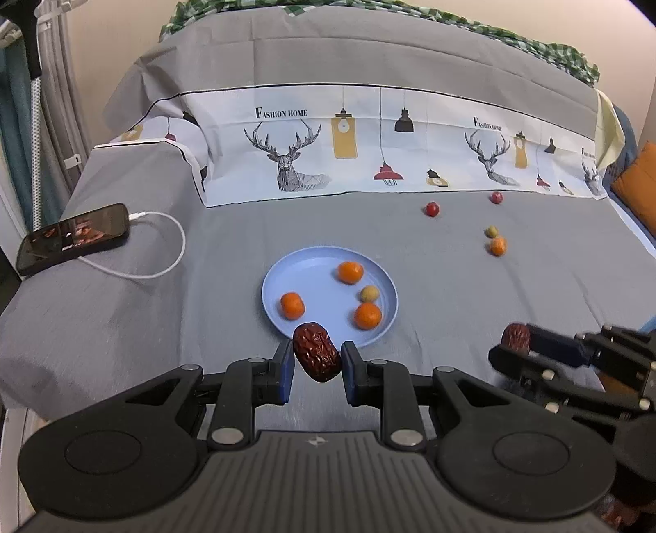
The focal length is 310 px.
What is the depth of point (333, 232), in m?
0.570
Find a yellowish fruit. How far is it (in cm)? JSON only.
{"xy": [369, 293], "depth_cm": 44.3}
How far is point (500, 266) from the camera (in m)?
0.525
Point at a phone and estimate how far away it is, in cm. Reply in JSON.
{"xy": [74, 237], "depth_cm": 27.0}
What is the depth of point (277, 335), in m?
0.405
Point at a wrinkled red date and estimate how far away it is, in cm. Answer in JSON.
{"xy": [316, 351], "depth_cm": 13.9}
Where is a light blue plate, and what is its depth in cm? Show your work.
Location: (310, 267)
Edge pixels: (263, 280), (398, 310)
Apparent size = √((398 - 263)² + (310 - 280)²) = 138 px
Physical size ≈ 20.0 cm
Depth = focal length × physical size / apparent size = 310 × 20.0 / 138 = 44.9 cm
